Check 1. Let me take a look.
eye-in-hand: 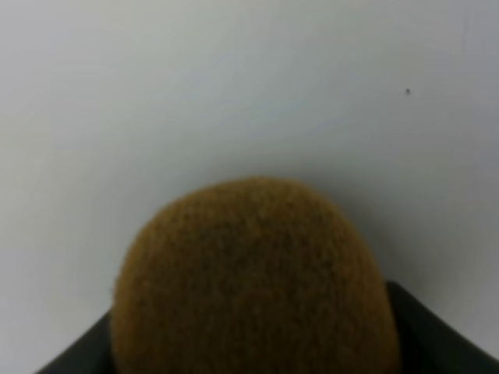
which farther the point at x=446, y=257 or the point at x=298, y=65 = point at x=446, y=257
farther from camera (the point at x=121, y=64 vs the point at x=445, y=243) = point at x=445, y=243
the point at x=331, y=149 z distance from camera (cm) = 11.9
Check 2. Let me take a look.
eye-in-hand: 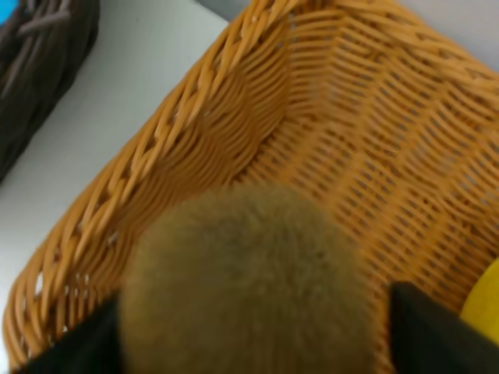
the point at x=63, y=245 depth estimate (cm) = 18.2
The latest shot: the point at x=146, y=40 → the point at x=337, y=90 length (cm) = 11.7
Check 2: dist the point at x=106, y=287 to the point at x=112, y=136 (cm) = 9.7
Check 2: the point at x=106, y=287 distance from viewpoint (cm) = 20.6
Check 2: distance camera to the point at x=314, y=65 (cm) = 25.5
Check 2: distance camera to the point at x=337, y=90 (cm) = 26.6
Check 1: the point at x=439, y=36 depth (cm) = 10.8
